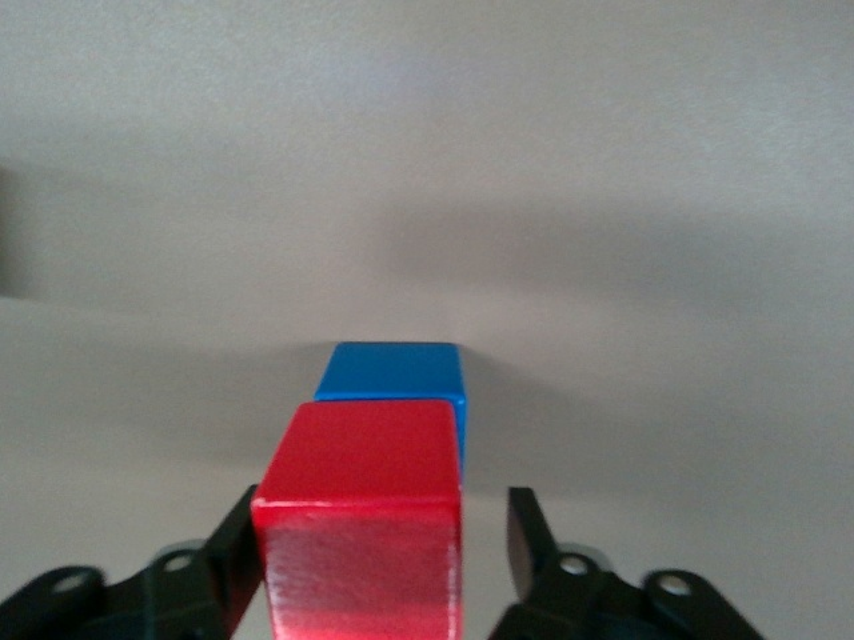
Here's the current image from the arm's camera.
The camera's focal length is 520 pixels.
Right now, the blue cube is 2 inches from the gripper tips.
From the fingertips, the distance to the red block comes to 2 inches.
